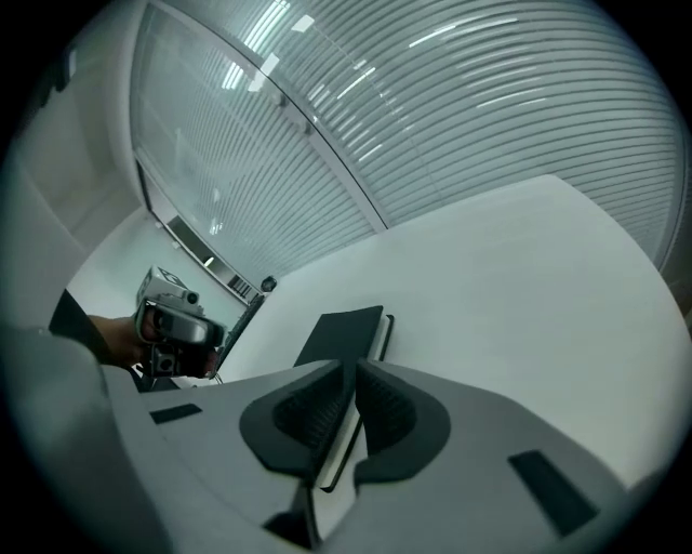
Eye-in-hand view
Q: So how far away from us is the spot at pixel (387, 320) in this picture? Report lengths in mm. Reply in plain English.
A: Measured from the camera, the spot at pixel (387, 320) is 216mm away.
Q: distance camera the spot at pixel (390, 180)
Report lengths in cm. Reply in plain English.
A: In camera coordinates, the spot at pixel (390, 180) has a depth of 36.7cm.
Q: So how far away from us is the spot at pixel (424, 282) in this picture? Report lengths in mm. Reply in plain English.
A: The depth of the spot at pixel (424, 282) is 224mm.
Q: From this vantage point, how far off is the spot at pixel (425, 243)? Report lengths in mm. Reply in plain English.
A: The distance from the camera to the spot at pixel (425, 243) is 283mm.
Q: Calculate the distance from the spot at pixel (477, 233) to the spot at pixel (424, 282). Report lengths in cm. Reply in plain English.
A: The real-world distance between the spot at pixel (477, 233) and the spot at pixel (424, 282) is approximately 12.5cm.
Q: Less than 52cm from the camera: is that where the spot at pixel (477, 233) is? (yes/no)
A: Yes.
